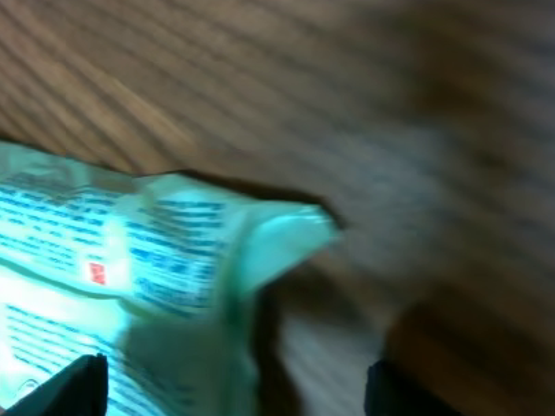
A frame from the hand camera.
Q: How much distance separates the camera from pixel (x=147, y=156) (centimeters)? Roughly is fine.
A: 12 cm
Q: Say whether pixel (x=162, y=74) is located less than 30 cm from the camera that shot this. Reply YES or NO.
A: YES
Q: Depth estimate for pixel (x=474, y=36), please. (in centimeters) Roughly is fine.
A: 9 cm
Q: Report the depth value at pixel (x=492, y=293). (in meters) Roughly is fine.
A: 0.09 m
